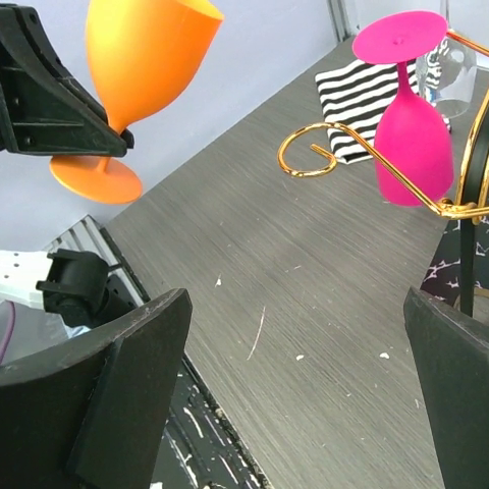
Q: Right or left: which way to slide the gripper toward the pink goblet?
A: Pretty sure it's right.
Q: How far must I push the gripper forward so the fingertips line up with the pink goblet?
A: Roughly 23.7 cm.
